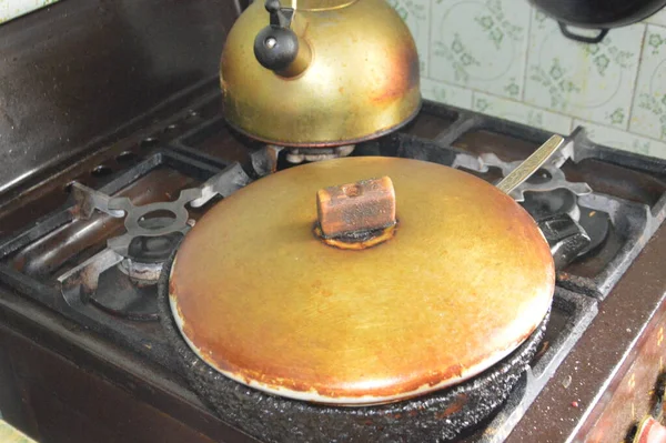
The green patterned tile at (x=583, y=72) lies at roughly 1.409 m from the camera.
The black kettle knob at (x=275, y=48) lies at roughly 0.967 m from the camera.
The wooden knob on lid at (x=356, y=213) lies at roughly 0.812 m from the camera.
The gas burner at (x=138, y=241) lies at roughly 1.020 m from the camera.
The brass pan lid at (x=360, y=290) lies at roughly 0.787 m from the camera.
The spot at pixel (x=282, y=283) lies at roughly 0.797 m from the camera.
